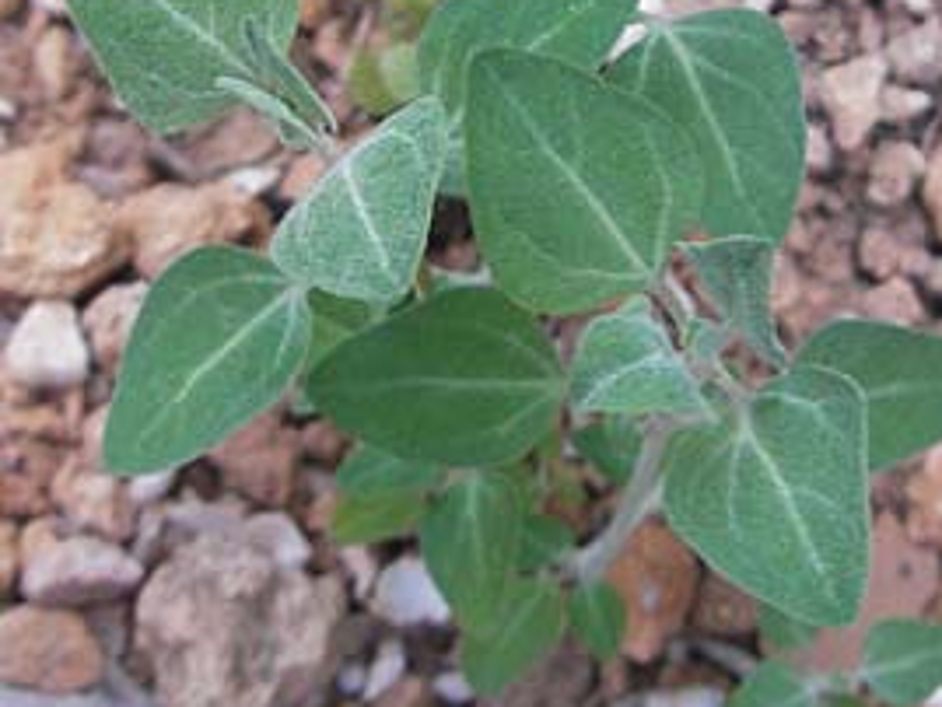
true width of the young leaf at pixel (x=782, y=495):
1in
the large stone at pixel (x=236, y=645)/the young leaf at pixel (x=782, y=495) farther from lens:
The large stone
